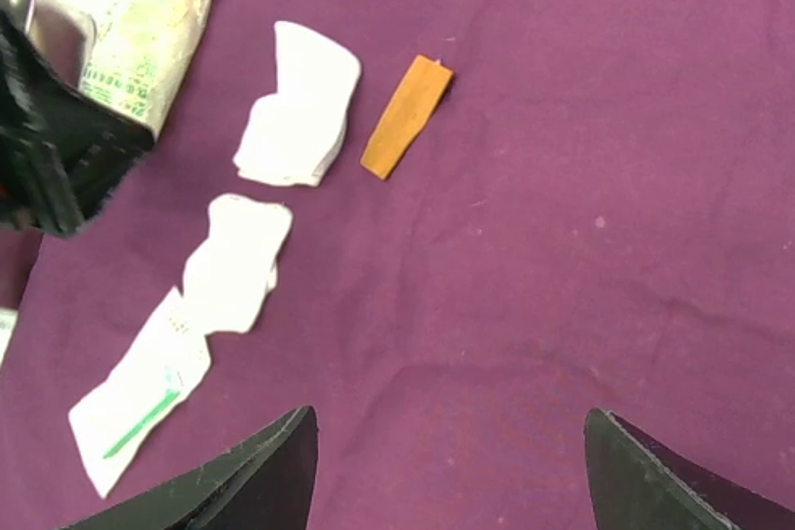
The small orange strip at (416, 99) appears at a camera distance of 11.4 in.
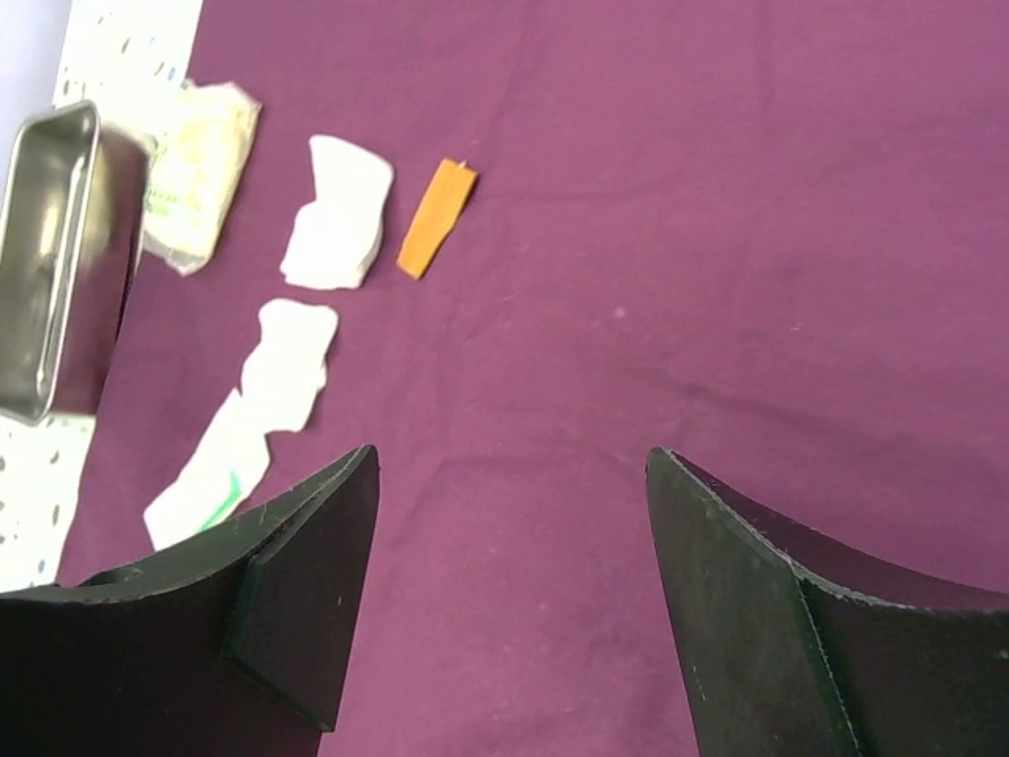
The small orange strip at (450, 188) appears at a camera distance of 11.6 in.
